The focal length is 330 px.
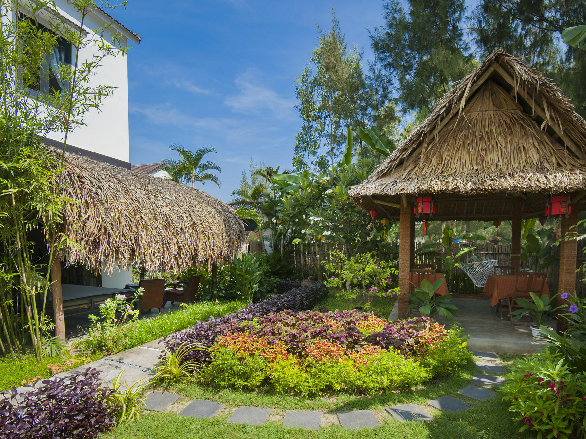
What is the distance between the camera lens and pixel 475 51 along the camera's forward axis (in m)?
12.3

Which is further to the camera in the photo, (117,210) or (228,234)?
(228,234)

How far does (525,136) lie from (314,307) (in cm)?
559

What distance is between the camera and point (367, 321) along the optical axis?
16.5 feet

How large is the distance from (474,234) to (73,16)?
49.1ft

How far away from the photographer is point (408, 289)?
20.5ft

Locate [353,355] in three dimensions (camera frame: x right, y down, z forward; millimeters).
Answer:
(739, 1659, 4053)

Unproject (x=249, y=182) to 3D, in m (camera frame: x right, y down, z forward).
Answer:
(-3.65, -3.11, 28.17)

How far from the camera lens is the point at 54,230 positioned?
468cm

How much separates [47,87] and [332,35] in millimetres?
15533

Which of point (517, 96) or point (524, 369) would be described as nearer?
point (524, 369)

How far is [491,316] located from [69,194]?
320 inches

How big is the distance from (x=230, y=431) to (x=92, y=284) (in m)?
9.00

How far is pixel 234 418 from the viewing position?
326 centimetres

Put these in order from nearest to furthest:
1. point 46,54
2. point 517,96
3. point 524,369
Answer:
1. point 524,369
2. point 46,54
3. point 517,96

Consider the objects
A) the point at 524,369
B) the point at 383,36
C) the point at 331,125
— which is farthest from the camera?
the point at 331,125

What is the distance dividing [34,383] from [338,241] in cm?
820

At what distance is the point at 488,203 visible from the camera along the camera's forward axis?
8.64 meters

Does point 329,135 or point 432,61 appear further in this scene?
point 329,135

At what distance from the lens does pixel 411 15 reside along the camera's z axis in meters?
13.7

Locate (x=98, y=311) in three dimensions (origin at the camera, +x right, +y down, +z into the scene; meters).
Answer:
(-4.26, 2.01, 7.32)

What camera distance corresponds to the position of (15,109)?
4271mm

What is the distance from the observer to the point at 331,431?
9.82ft
